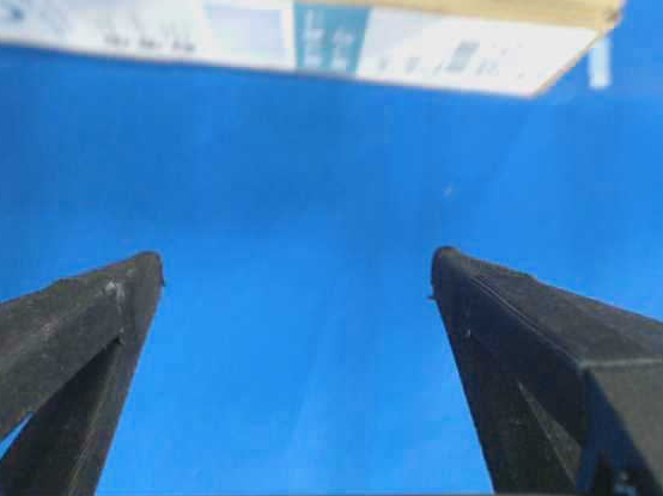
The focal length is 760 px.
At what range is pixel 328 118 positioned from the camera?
27.9cm

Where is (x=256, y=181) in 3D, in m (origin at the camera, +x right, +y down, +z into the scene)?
(-0.027, -0.024, 0.277)

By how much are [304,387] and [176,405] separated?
45 mm

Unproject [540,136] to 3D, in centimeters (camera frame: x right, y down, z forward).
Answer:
(7.6, -4.1, 28.0)

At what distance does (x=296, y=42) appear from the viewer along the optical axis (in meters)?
0.250

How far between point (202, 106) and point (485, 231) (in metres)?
0.112

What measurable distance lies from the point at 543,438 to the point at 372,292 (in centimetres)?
15.7

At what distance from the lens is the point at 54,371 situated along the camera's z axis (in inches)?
4.08

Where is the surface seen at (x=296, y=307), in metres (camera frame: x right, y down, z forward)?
(-0.013, 0.021, 0.273)

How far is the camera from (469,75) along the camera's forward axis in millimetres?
265

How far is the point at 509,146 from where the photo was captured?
27.9cm

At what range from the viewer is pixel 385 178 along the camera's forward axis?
278 millimetres

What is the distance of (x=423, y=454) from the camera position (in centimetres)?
26.6

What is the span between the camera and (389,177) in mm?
278

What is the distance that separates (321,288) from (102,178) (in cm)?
8.9

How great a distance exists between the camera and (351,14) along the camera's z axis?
0.226 meters

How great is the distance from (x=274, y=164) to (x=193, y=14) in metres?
0.063

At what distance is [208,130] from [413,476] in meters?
0.143
